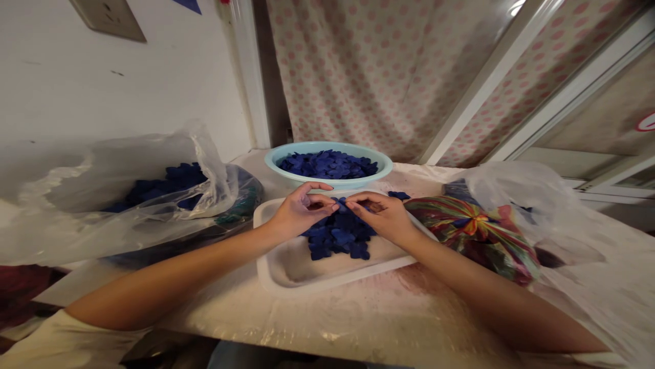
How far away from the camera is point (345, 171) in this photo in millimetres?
417

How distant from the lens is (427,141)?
0.766 metres

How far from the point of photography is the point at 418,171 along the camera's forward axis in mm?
665

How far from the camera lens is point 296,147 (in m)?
0.501

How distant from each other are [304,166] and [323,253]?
0.298m

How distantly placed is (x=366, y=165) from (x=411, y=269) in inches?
14.53

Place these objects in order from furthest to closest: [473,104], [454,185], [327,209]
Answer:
1. [473,104]
2. [454,185]
3. [327,209]

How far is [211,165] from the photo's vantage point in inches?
9.76

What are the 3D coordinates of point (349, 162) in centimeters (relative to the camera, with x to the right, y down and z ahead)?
(8.5, -8.8, 47.1)

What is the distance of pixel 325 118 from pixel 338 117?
0.192 ft

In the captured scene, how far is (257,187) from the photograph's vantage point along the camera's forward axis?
14.40 inches

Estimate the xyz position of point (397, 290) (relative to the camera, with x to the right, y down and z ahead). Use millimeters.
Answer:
(118, 218, 249)

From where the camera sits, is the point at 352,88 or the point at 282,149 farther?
the point at 352,88

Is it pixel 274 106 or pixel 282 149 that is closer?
pixel 282 149

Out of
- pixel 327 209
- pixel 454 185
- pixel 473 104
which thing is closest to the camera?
pixel 327 209

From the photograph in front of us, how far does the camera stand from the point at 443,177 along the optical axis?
2.044 feet

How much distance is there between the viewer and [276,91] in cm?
69.2

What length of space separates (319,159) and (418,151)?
626 millimetres

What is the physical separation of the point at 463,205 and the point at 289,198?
0.338 metres

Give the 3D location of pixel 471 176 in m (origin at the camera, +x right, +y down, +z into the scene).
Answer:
(0.357, -0.025, 0.380)

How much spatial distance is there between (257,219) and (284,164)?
0.231 meters

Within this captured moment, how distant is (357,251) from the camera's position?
0.983ft

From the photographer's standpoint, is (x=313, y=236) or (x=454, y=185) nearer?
(x=313, y=236)
